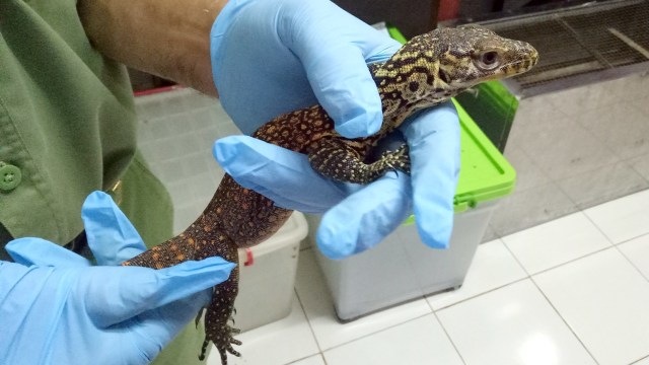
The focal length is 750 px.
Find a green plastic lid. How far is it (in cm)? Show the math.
Position in the image: (479, 168)
Opposite edges: (454, 99), (479, 204)
Span in the image = sqrt((479 - 454)^2 + (204 - 99)^2) = 108 px
Physical span: about 17.2 cm
Distance from the camera = focal length * physical span / span in the image = 750 * 17.2 / 108 = 119.4 cm
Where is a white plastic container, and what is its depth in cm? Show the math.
Position in the image: (407, 248)
Opposite edges: (340, 317), (506, 161)
Span in the image = sqrt((506 - 340)^2 + (317 - 161)^2) = 228 px
Physical span: about 39.7 cm
Distance from the camera = focal length * physical span / span in the image = 750 * 39.7 / 228 = 130.6 cm
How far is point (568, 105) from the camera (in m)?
1.299
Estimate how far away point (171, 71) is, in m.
0.916
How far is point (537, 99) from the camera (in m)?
1.260
